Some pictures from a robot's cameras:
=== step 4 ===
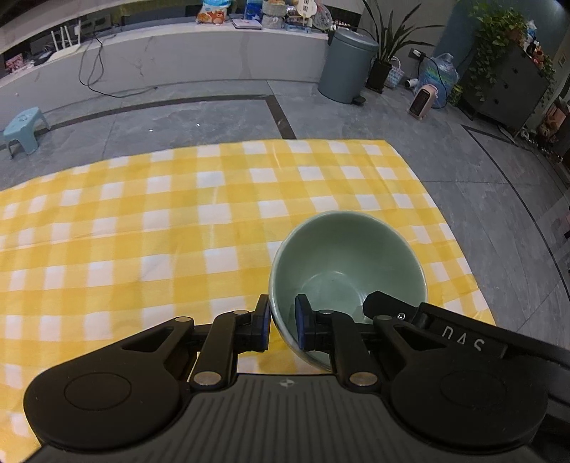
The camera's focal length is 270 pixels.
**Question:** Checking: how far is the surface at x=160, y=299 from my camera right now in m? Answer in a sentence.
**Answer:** The estimated depth of the surface at x=160, y=299 from the camera is 0.222 m.

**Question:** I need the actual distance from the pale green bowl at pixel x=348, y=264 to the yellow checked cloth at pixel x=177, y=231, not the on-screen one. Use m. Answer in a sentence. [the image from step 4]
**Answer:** As the crow flies, the pale green bowl at pixel x=348, y=264 to the yellow checked cloth at pixel x=177, y=231 is 0.178 m.

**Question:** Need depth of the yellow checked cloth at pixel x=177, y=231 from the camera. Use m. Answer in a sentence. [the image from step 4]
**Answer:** The range from the camera to the yellow checked cloth at pixel x=177, y=231 is 0.264 m.

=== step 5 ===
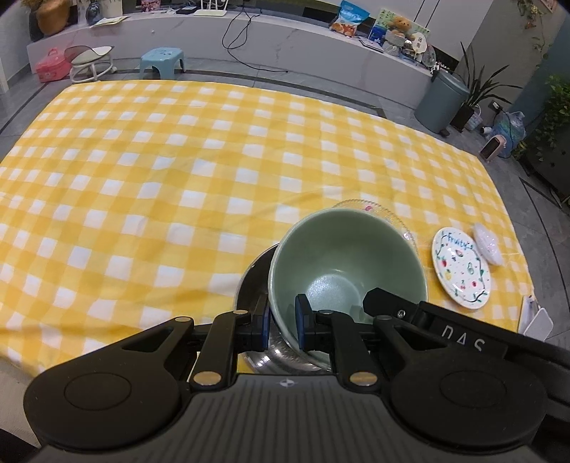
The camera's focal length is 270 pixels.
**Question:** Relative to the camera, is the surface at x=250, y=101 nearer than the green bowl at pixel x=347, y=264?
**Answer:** No

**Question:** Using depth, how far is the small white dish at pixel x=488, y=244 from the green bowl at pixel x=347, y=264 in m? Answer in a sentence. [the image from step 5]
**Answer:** From the small white dish at pixel x=488, y=244 to the green bowl at pixel x=347, y=264 it is 0.428 m.

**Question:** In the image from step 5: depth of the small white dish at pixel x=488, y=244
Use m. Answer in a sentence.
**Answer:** The camera's distance to the small white dish at pixel x=488, y=244 comes out to 0.416 m.

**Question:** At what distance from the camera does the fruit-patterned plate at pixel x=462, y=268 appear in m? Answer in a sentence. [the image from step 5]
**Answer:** The estimated depth of the fruit-patterned plate at pixel x=462, y=268 from the camera is 0.367 m.

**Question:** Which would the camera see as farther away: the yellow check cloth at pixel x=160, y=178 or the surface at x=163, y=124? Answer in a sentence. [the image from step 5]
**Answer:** Of the yellow check cloth at pixel x=160, y=178 and the surface at x=163, y=124, the one sitting further away is the surface at x=163, y=124.

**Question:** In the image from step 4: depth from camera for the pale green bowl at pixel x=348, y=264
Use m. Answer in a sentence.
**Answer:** Relative to the camera, the pale green bowl at pixel x=348, y=264 sits at a depth of 0.183 m.

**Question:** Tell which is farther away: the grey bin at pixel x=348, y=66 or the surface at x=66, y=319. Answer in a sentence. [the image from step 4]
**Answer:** Comparing how far the grey bin at pixel x=348, y=66 and the surface at x=66, y=319 are from the camera, the farther is the grey bin at pixel x=348, y=66.

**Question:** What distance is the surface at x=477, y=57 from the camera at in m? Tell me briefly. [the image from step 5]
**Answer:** The depth of the surface at x=477, y=57 is 1.257 m.

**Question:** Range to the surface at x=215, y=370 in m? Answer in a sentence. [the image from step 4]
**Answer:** The picture puts the surface at x=215, y=370 at a depth of 0.063 m.

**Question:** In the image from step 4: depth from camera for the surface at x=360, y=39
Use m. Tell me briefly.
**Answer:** The surface at x=360, y=39 sits 1.027 m from the camera.

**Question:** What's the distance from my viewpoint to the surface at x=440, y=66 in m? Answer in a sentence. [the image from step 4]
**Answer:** The picture puts the surface at x=440, y=66 at a depth of 1.454 m.

